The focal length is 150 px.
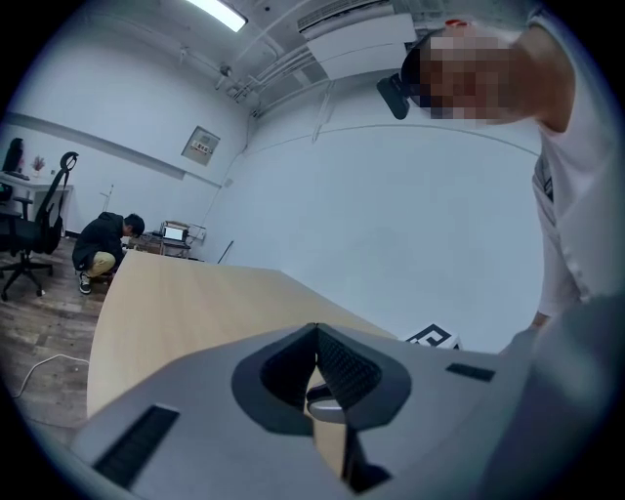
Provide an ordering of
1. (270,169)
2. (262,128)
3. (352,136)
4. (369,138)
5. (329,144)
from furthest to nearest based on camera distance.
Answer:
(262,128)
(270,169)
(329,144)
(352,136)
(369,138)

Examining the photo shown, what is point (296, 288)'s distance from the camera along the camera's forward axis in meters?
0.943

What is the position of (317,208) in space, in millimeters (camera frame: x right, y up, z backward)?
(34, 326, -1103)

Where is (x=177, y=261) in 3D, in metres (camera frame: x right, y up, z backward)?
(-0.688, -0.053, -0.584)

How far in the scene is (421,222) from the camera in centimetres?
70.0

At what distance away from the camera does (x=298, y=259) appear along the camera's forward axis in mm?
1130

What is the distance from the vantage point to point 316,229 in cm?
107.7

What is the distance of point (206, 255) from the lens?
2252 millimetres

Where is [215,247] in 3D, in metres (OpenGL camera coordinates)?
(-1.546, 0.052, -2.065)

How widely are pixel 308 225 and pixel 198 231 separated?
2247 mm

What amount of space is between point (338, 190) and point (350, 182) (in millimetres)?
106

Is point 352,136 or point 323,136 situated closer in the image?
point 352,136

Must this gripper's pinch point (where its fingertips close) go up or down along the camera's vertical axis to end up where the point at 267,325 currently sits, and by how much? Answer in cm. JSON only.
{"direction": "down", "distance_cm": 20.5}

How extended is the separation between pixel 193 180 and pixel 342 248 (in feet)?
8.572

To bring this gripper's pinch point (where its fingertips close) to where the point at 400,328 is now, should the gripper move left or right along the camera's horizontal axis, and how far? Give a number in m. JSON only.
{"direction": "right", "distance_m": 0.465}

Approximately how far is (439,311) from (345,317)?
0.505 m

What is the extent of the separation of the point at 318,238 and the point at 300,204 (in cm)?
37.6

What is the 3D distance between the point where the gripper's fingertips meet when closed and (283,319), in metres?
0.491

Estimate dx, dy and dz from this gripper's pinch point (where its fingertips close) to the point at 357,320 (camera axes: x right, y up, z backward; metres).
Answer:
(0.241, -0.339, -0.648)

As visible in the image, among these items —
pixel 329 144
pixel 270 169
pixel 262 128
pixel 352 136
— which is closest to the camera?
pixel 352 136

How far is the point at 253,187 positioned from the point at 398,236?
1.729 meters

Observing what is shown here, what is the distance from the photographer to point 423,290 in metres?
0.647

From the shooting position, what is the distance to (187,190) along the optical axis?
73.79 inches

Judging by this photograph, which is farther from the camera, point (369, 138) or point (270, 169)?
point (270, 169)

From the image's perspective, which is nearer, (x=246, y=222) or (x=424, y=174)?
(x=424, y=174)

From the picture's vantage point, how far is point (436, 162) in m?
0.669

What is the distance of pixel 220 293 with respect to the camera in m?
0.526
